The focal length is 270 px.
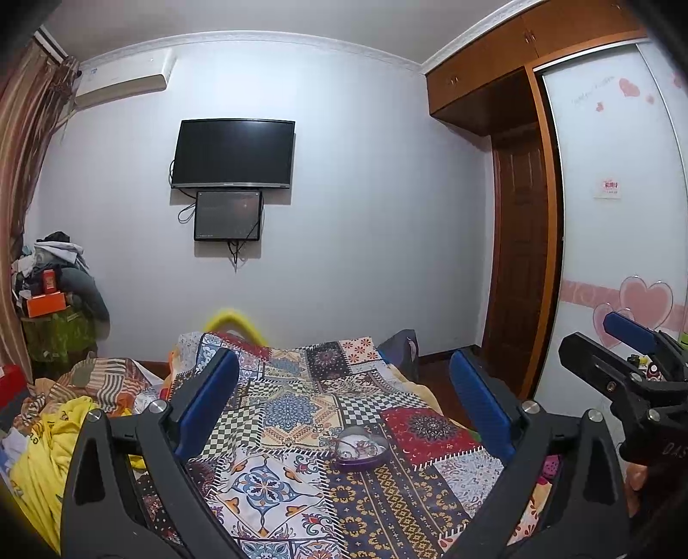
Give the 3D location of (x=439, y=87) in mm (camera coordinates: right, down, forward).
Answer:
(739, -1483, 1578)

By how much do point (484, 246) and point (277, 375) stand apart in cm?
205.4

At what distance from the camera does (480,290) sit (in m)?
2.16

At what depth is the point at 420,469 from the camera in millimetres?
355

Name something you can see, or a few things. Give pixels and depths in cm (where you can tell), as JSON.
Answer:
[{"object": "air conditioner", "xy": [123, 84]}, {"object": "heart-shaped jewelry box", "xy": [359, 449], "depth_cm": 40.8}, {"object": "wooden door", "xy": [520, 267], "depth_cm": 174.6}, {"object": "smaller screen", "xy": [228, 216], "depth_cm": 136.4}, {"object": "patchwork bedspread", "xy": [284, 430], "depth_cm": 46.0}, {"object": "dark television", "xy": [234, 155], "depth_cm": 132.5}]

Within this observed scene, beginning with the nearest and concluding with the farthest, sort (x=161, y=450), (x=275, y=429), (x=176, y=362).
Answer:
(x=161, y=450)
(x=275, y=429)
(x=176, y=362)

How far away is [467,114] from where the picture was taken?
161.9 cm

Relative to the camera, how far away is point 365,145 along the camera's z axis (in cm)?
164.3

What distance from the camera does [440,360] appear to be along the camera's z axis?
211.0cm

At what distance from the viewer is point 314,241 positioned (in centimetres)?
161.8

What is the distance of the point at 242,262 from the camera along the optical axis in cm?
149.5

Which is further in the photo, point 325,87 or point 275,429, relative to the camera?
point 325,87

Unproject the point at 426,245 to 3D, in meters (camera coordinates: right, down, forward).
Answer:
(0.605, -0.234, 1.889)

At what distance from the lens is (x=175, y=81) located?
113.9 cm

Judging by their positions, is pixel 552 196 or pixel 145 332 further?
pixel 145 332

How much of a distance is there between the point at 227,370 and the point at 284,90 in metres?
1.87

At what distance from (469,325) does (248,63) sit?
276.2cm

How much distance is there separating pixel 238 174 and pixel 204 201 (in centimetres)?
24.9
